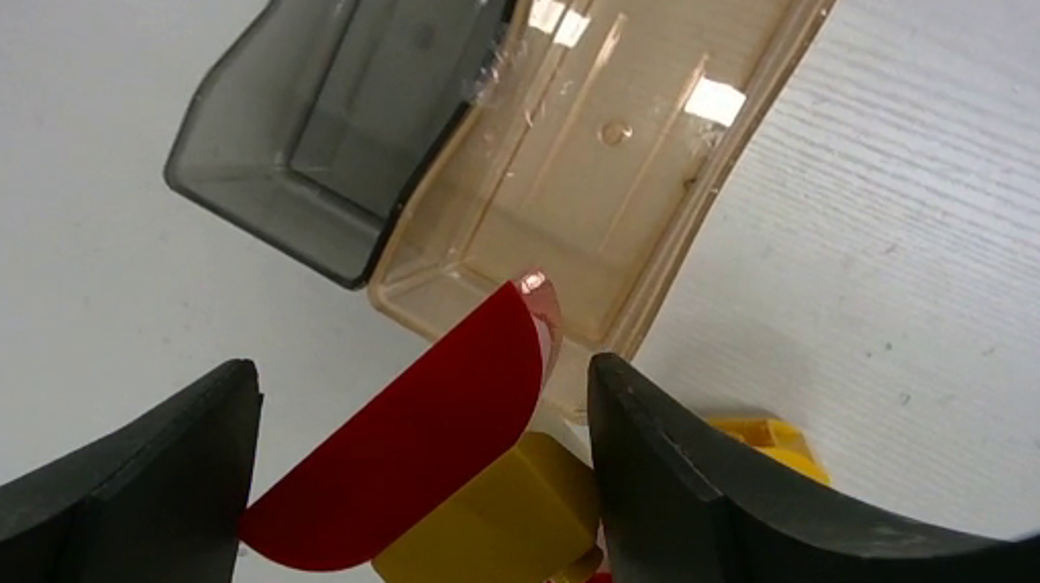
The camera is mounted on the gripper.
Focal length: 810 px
the red curved lego near (459,406) distance from viewpoint	12 centimeters.
camera range to the yellow lego near (514,533)	12 centimeters.
breadth of the red curved lego near (459,406)	2 centimeters.
estimated 3D distance, the red curved lego near (459,406) to the yellow lego near (514,533)	2 centimeters.
